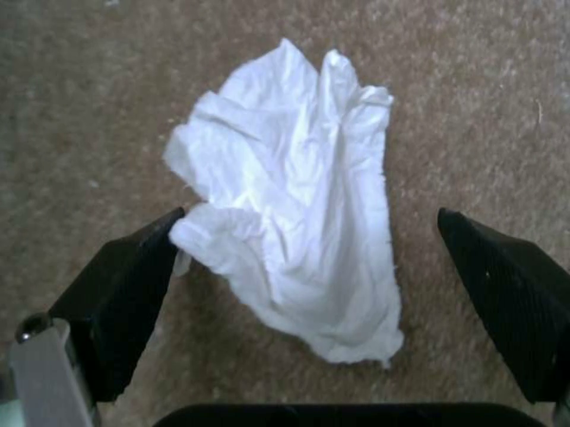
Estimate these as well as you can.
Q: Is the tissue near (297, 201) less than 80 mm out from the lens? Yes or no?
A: no
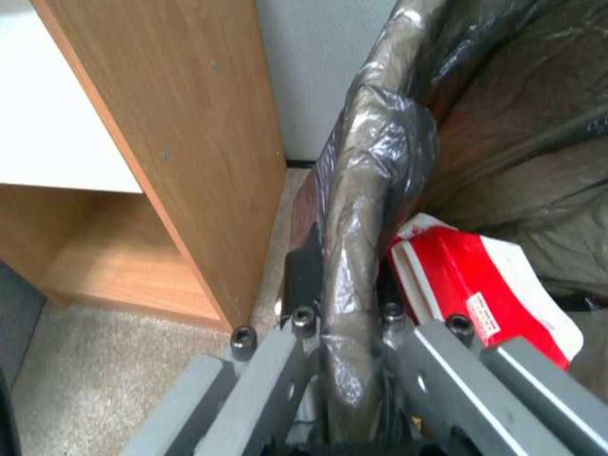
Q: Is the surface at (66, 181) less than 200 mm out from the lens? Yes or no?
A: no
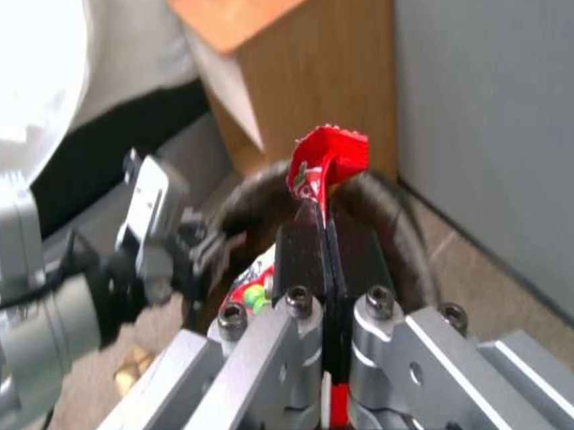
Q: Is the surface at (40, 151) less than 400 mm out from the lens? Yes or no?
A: no
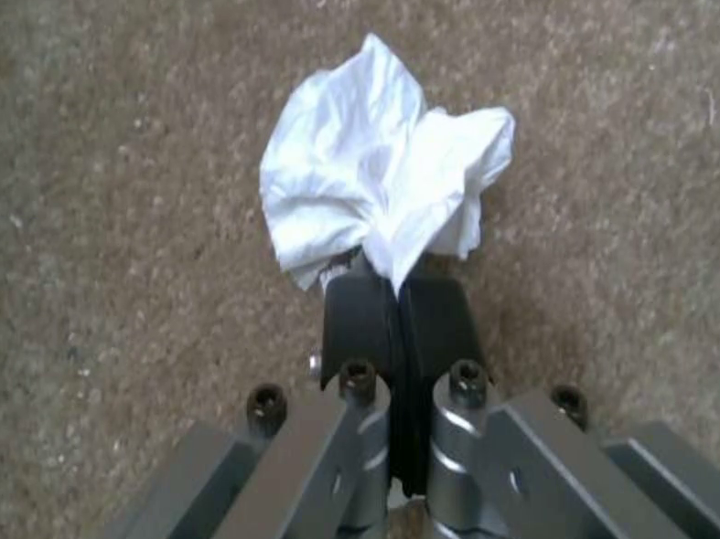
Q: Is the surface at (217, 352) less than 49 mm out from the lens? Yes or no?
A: no
